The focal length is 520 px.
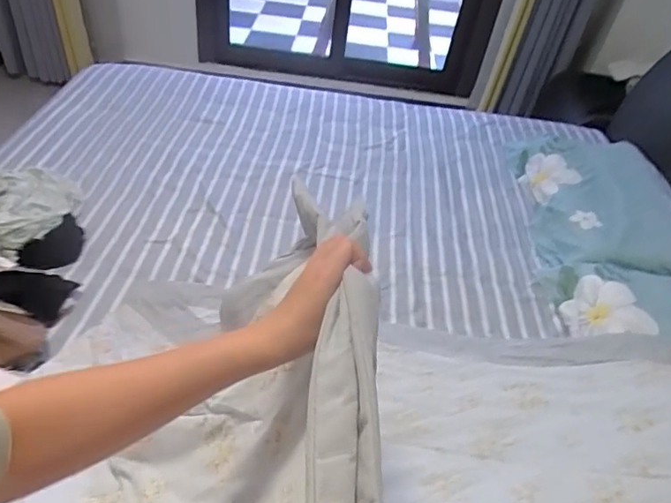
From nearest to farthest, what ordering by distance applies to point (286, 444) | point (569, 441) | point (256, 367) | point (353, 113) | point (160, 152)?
point (256, 367)
point (286, 444)
point (569, 441)
point (160, 152)
point (353, 113)

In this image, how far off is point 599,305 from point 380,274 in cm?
49.7

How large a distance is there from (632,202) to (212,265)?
1153 millimetres

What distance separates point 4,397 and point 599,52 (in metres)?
2.697

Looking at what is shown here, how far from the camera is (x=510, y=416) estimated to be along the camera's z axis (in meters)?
0.974

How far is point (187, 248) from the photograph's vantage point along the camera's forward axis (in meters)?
1.264

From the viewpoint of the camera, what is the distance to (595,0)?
7.394ft

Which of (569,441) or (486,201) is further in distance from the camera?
(486,201)

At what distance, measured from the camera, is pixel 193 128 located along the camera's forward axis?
172.0 centimetres

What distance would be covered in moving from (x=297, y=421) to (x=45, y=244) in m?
0.977

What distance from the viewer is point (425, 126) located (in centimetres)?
190.2

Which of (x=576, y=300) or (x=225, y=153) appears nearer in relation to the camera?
(x=576, y=300)

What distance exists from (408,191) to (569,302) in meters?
0.594

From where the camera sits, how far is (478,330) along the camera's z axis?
118.6 cm

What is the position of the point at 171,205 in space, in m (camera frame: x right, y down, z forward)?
(-0.451, -0.128, 1.404)

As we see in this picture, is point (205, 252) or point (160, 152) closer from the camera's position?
point (205, 252)

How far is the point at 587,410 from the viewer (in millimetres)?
967

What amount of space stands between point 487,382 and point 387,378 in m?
0.198

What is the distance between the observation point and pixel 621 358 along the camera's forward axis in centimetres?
105.0

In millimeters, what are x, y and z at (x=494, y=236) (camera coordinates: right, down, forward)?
(452, -41, 1487)

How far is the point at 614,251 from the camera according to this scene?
1.369 metres

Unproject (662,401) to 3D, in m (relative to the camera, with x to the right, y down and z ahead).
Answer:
(0.593, 0.273, 0.962)

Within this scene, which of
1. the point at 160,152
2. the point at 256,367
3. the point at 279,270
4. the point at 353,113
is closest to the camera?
the point at 256,367
